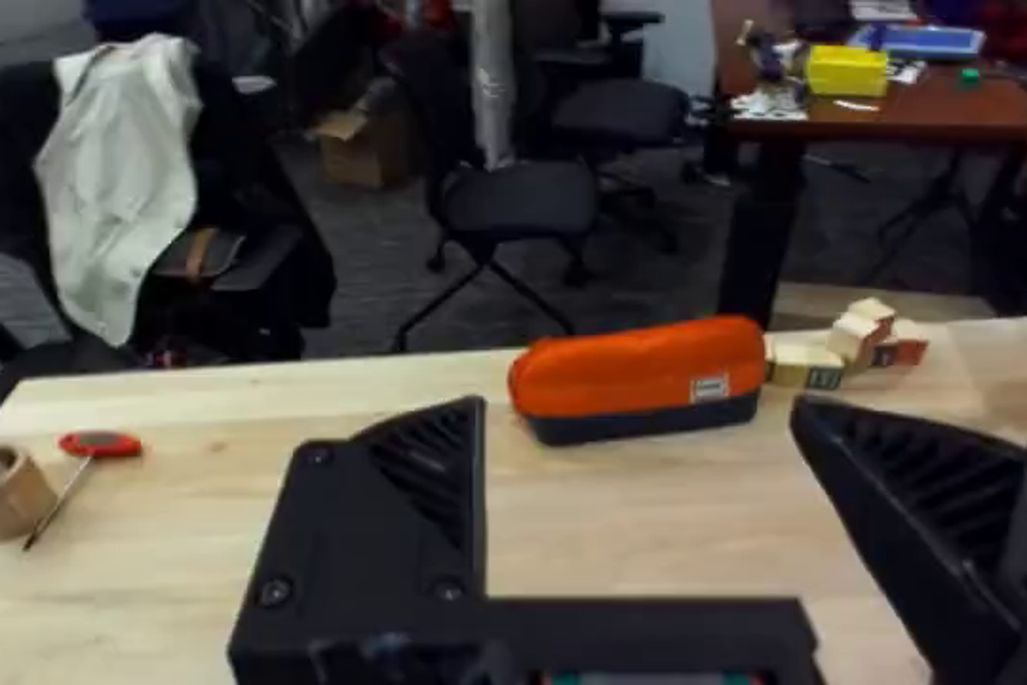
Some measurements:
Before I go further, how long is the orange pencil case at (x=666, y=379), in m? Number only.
0.230

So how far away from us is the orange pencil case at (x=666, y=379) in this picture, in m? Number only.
0.607

